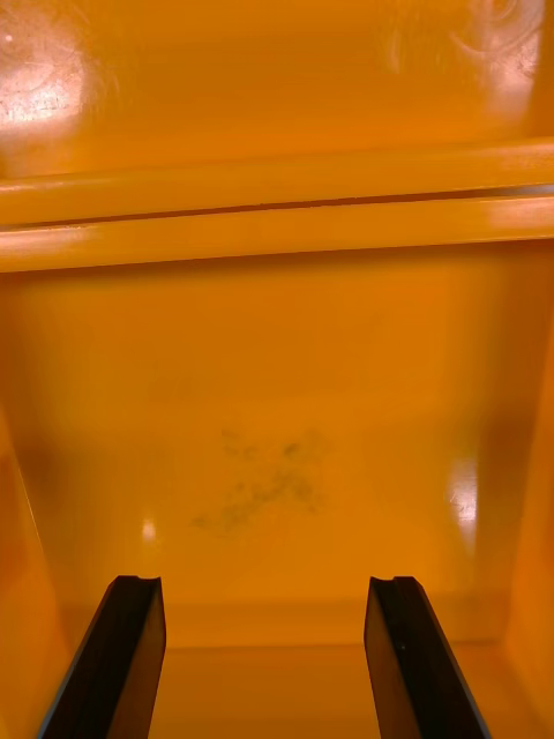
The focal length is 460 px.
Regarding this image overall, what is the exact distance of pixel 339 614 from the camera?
304 mm

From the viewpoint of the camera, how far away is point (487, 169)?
151 mm

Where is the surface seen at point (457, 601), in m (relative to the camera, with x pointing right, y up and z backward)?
(0.126, -0.154, -0.299)

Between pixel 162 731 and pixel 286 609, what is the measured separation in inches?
4.00

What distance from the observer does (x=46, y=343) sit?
0.795 ft

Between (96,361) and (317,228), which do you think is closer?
(317,228)

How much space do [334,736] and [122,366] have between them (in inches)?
9.82

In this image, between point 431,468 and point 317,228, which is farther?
point 431,468

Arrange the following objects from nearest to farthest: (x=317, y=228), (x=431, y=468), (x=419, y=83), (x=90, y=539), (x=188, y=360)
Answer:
(x=317, y=228), (x=419, y=83), (x=188, y=360), (x=431, y=468), (x=90, y=539)

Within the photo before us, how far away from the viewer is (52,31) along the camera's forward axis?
0.195 metres

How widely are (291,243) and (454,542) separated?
22.3 centimetres

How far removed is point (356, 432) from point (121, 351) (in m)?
0.136

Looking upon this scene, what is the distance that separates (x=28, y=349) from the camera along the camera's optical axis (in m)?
0.244

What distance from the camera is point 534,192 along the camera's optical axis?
15.7 cm

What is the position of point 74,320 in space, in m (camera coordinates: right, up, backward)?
(-0.101, 0.025, -0.238)

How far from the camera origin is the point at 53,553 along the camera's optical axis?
0.951 feet

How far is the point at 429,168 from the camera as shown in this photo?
0.496ft

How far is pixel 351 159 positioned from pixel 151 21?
0.388 ft

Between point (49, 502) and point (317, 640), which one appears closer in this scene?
point (49, 502)

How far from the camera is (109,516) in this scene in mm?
279

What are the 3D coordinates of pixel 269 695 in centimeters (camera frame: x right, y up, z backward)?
(0.1, -21.0, -28.9)

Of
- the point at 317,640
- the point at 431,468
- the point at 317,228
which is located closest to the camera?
the point at 317,228

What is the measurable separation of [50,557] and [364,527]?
20.1 cm
